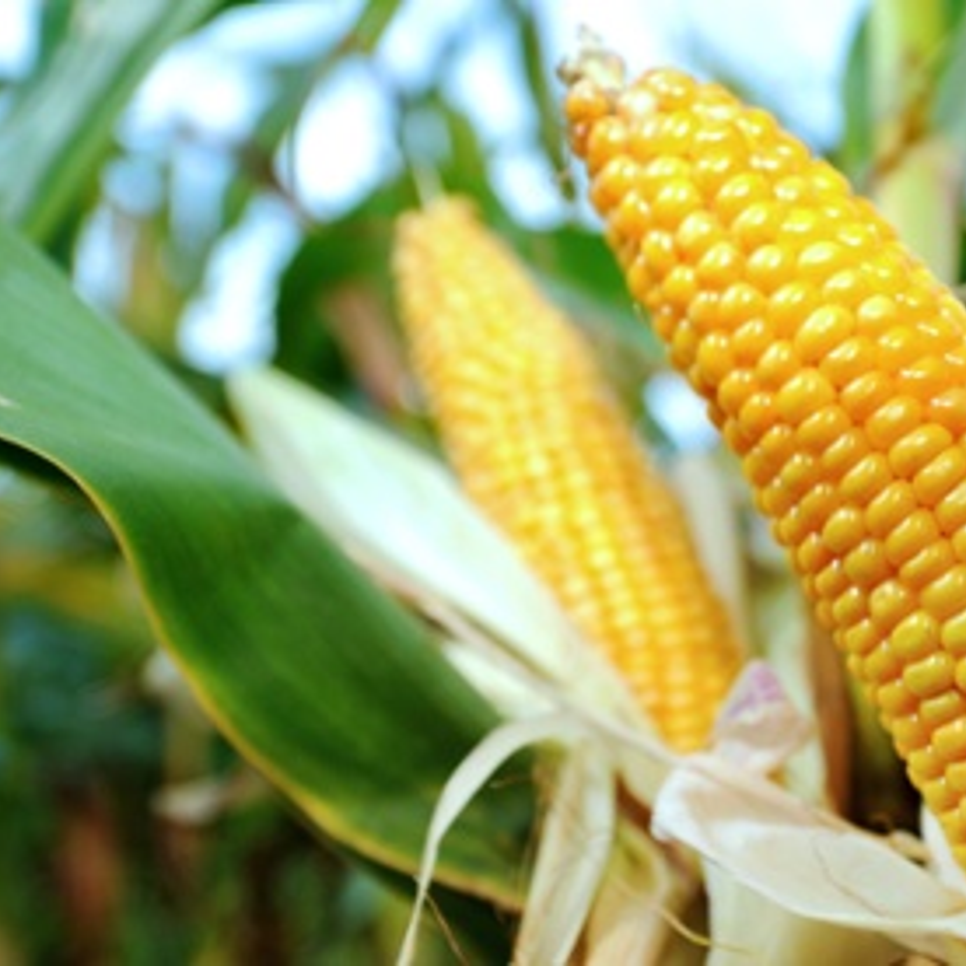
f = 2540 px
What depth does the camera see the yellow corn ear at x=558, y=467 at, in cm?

The yellow corn ear at x=558, y=467 sits about 64.5 cm away.

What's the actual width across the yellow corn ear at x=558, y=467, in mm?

About 42 mm, judging by the image.

